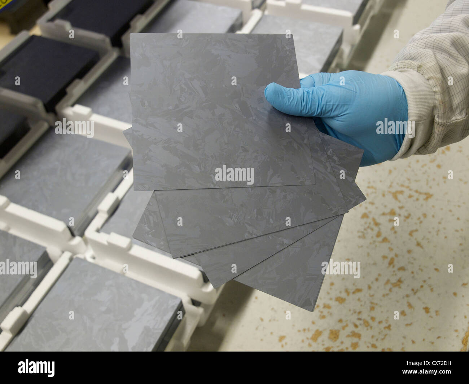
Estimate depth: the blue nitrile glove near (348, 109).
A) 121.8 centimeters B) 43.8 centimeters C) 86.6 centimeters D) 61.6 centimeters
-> D)
